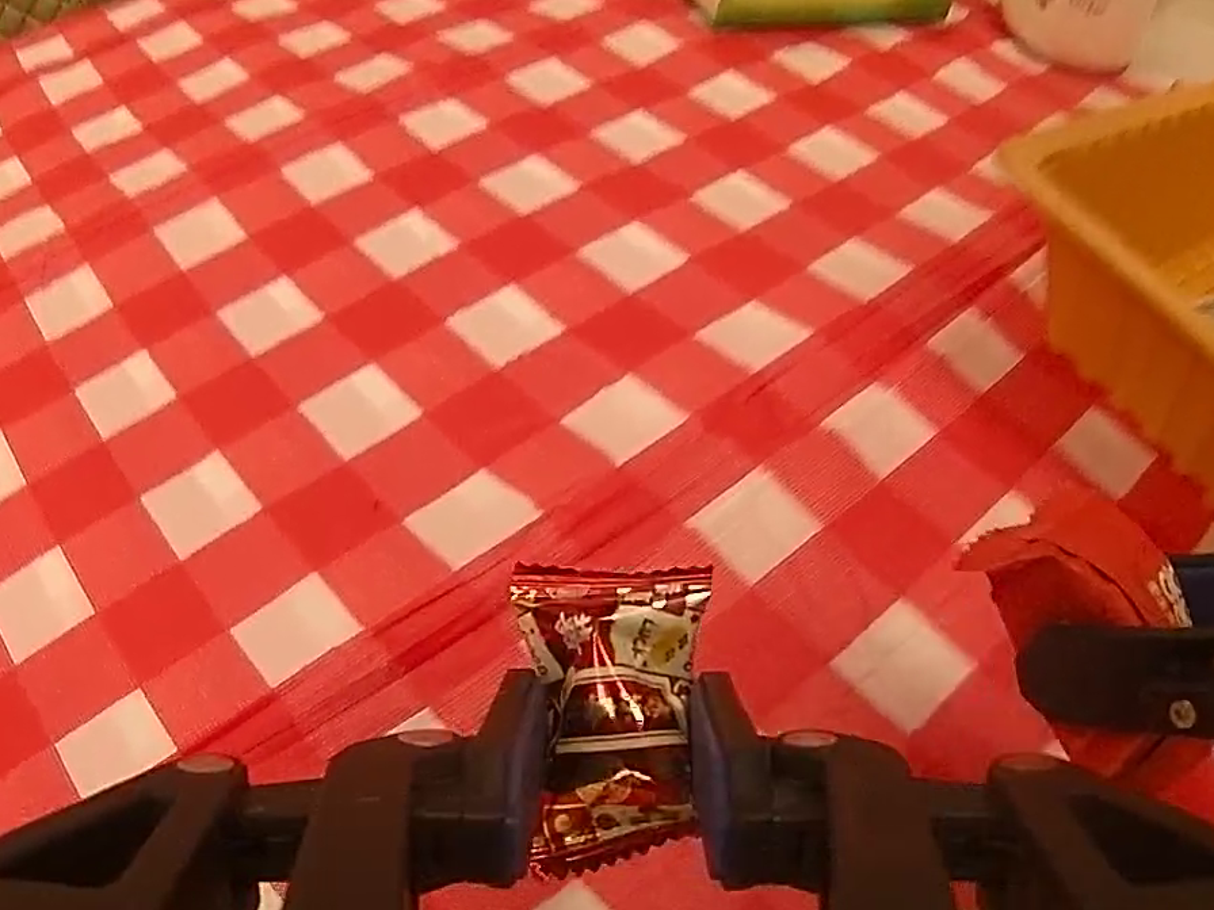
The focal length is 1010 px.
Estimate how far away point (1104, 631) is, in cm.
16.1
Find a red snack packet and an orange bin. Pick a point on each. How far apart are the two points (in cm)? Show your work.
Red snack packet: pixel (606, 639), depth ≈ 15.3 cm
Orange bin: pixel (1178, 199), depth ≈ 34.5 cm
Offset in the image plane ≈ 25.4 cm
Depth offset = 34.5 - 15.3 = 19.2 cm
Distance = √(offset in the image plane² + depth offset²) = √(25.4² + 19.2²) = 31.8 cm
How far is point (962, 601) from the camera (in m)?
0.258
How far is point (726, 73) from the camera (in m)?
0.431
